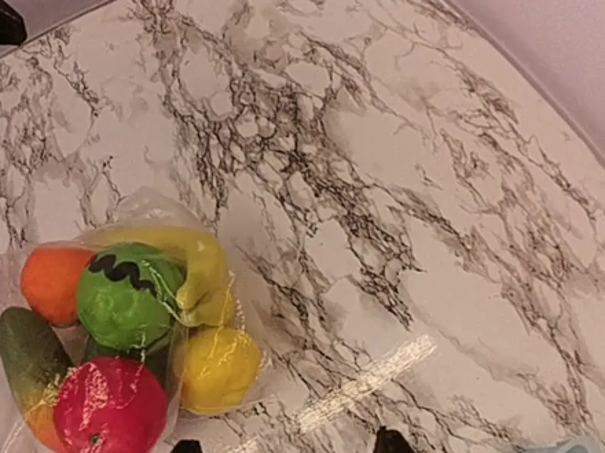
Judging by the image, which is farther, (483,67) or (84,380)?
(483,67)

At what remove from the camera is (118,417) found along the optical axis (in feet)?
0.85

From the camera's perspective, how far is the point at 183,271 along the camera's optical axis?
0.32 meters

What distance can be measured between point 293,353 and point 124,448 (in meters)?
0.17

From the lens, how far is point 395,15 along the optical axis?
0.56m

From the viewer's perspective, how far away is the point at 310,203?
1.478ft

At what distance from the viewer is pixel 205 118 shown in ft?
1.59

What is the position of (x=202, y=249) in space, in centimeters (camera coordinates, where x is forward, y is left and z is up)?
(34.0, 7.2, -1.7)

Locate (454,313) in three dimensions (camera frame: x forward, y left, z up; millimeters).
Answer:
(412, -138, -79)

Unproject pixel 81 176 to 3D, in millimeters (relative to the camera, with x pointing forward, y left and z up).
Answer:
(453, 228, 52)

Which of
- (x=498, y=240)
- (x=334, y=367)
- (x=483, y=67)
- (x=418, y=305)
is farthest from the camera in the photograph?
(x=483, y=67)

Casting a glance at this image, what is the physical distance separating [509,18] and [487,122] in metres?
0.17

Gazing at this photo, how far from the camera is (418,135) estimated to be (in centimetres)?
48.8

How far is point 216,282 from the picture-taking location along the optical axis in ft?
1.10

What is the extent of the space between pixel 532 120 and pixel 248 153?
333mm

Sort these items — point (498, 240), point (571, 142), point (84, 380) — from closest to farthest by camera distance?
point (84, 380) < point (498, 240) < point (571, 142)

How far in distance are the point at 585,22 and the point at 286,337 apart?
46.9 centimetres

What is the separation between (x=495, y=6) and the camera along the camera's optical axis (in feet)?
1.78

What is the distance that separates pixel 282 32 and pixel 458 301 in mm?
368

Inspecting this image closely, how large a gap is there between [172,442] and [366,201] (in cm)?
28.2

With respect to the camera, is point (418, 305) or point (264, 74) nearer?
point (418, 305)

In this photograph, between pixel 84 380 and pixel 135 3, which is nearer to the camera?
pixel 84 380

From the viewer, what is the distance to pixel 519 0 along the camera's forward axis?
506mm
